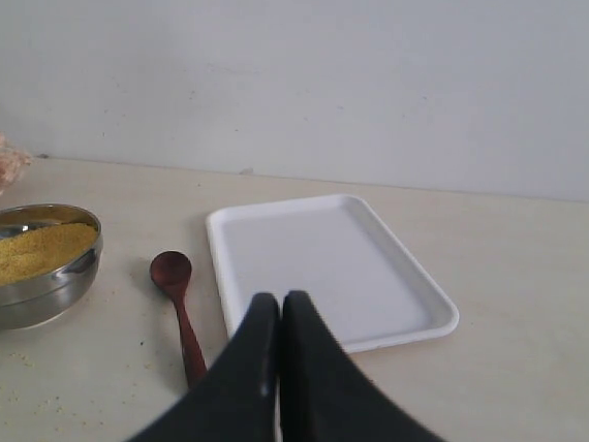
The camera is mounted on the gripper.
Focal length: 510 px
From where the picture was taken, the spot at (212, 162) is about 29 inches away.
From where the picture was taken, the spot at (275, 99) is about 26 inches away.
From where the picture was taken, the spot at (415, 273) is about 20 inches away.
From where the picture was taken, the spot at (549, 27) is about 22 inches away.
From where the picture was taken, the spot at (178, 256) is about 20 inches away.
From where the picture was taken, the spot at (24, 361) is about 16 inches away.
